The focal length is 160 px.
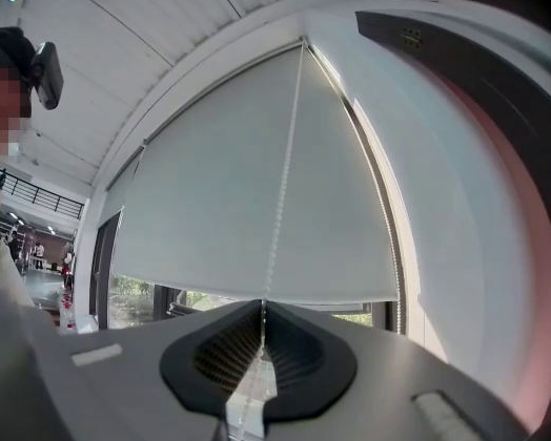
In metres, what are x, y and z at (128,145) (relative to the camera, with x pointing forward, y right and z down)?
(1.286, -1.636, -0.865)

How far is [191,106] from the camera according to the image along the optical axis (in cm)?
99.0

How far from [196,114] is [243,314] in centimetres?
121.5

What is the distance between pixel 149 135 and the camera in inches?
47.14

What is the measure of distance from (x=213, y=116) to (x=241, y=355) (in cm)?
98.5

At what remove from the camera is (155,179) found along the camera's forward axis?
2.721 feet

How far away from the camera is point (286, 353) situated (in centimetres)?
7.7

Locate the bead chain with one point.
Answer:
[283,191]

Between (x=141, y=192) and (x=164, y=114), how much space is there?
74.5 cm

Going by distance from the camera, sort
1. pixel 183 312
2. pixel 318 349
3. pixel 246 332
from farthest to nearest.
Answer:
pixel 183 312, pixel 246 332, pixel 318 349

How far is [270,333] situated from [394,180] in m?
0.37

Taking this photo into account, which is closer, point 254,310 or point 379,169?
point 254,310

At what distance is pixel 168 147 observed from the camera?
0.90 metres

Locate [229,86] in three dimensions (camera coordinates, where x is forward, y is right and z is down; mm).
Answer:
(820, -283, -863)

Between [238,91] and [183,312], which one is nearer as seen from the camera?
[183,312]

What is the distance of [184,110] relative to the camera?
102.3 centimetres

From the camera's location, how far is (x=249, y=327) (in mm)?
85

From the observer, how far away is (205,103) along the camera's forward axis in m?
0.88
